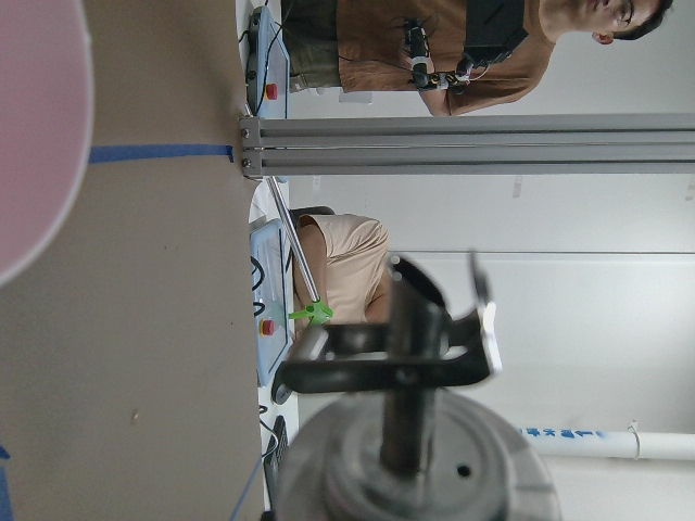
When you look at this picture and think about how far things are from the camera, which would you say is nearer, pixel (305, 300) or pixel (181, 246)?
=> pixel (181, 246)
what depth is pixel (122, 464) at
Report lengths in m.
=> 0.332
How far into the scene is pixel (642, 310), counting from the camera? Report lengths in m.
=> 2.489
How far is it from pixel (144, 459) over to pixel (384, 66)? Report lengths in m.
=> 1.369
Please verify whether the lens is less than 0.5 metres from pixel (144, 459).
=> Yes
For this image, is the camera closer to pixel (179, 239) or not, when compared with pixel (384, 66)?
=> Yes
